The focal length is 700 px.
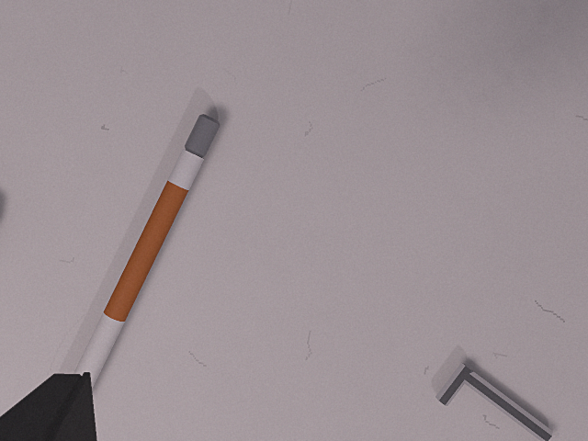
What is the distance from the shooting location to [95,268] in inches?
9.68

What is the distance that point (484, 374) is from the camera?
22.8cm

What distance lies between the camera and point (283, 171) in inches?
9.37

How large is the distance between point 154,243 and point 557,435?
0.145 metres

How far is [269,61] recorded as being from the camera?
24.0 cm

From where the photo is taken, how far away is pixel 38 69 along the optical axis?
0.822 feet

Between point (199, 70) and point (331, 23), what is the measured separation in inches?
1.87

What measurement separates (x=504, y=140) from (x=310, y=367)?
0.099m

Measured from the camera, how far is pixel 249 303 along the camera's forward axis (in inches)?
9.39

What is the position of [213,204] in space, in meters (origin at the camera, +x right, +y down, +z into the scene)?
(-0.027, -0.005, 0.241)

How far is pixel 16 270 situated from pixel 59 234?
2.0 centimetres

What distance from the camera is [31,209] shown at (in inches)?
9.82

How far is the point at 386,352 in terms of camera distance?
23.2 cm

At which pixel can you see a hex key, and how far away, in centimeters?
[493, 399], 22.3 centimeters

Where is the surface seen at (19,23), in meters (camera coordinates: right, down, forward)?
(-0.097, -0.070, 0.252)

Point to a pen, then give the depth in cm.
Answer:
(148, 246), 23.6 cm
